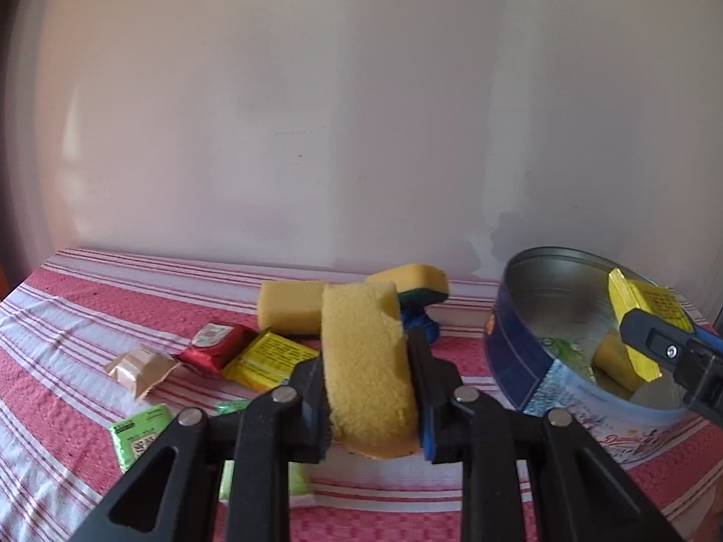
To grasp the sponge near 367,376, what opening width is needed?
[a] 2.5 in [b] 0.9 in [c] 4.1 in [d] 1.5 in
[b]
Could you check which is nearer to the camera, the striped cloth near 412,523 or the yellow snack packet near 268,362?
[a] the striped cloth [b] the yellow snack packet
[a]
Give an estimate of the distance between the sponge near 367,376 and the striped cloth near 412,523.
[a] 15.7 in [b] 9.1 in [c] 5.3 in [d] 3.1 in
[c]
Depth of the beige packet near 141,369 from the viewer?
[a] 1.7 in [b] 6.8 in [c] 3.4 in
[b]
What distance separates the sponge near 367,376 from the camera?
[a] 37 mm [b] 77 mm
[b]
